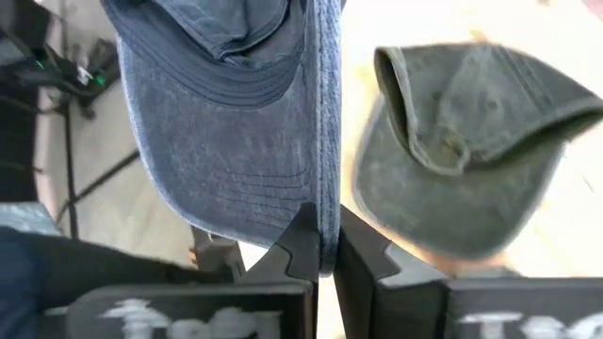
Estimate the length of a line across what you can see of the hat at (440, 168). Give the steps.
Physical size ≈ 21.9 cm
Edges: (403, 235), (507, 49)
Size in the image = √((507 - 403)² + (235 - 49)²) = 213 px
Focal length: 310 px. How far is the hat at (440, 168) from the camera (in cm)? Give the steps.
Distance = focal length · physical size / size in the image = 310 · 21.9 / 213 = 31.9 cm
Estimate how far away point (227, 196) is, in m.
0.17
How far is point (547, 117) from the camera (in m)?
0.26
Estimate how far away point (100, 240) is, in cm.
187.5
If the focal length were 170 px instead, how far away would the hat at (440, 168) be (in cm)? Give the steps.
Distance = focal length · physical size / size in the image = 170 · 21.9 / 213 = 17.5 cm
